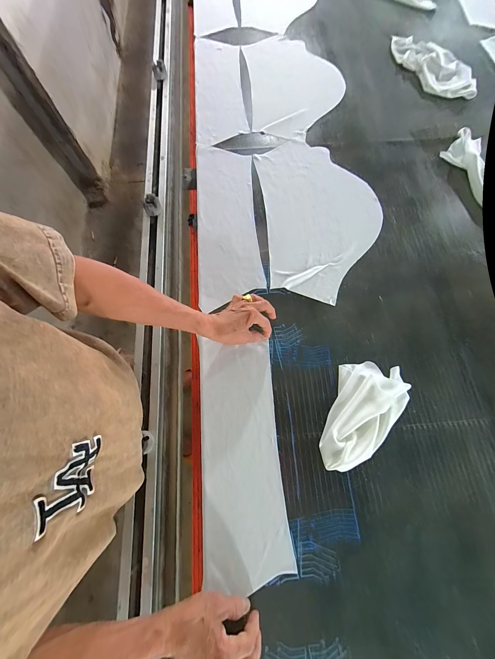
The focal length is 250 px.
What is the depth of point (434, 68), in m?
0.843
